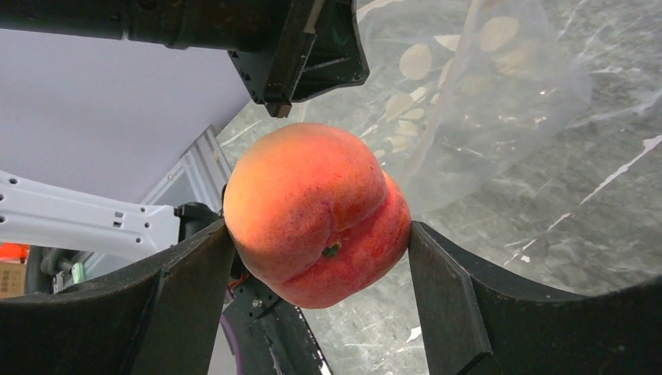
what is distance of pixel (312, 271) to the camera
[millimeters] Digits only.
130
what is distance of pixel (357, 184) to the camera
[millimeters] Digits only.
121
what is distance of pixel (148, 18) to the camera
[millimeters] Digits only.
124
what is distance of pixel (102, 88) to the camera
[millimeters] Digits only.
536
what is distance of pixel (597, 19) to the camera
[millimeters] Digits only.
388
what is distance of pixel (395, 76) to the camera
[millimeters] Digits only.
503
